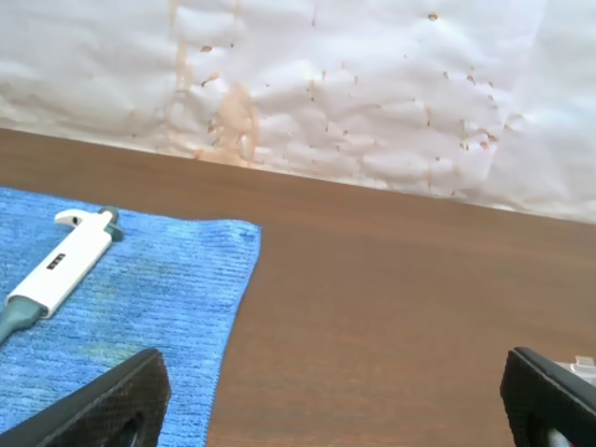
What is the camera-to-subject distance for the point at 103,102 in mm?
586

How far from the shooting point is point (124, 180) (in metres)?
0.525

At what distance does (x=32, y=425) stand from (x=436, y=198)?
2.016ft

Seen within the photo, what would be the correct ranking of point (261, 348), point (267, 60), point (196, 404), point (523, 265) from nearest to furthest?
point (196, 404) → point (261, 348) → point (523, 265) → point (267, 60)

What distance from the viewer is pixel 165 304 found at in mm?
340

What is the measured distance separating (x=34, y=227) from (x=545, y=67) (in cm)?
64.7

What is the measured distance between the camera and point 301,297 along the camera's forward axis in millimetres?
376

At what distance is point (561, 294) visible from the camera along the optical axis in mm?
436

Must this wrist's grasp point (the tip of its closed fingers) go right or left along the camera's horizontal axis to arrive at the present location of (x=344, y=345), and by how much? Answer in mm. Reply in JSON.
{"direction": "right", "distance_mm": 32}

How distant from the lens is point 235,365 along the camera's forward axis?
0.300 metres

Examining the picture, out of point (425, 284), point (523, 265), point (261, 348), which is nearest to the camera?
point (261, 348)

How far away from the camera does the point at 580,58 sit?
52.2 cm

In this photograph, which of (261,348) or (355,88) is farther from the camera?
(355,88)

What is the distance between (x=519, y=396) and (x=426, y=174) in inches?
21.93

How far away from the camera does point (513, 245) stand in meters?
0.521

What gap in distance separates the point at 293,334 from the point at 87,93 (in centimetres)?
47.0

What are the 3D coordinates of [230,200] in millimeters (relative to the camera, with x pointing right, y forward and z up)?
(-84, 518, 29)

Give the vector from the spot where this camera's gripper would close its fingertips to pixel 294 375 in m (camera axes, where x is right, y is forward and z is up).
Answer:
(-0.009, 0.202, -0.077)

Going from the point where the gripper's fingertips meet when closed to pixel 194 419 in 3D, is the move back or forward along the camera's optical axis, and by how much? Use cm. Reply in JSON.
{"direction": "forward", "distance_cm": 16.2}

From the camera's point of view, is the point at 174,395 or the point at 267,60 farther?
the point at 267,60

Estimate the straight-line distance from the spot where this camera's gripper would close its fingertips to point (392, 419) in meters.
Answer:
0.216

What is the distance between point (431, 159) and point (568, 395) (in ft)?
1.850

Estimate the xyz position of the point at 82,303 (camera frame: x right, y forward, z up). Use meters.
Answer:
(-0.170, 0.330, -0.064)

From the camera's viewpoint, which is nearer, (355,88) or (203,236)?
(203,236)

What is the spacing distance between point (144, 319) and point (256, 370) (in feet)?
0.323

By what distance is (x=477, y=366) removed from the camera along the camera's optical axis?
0.328 metres

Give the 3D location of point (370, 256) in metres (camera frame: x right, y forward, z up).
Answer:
(0.083, 0.452, -0.037)
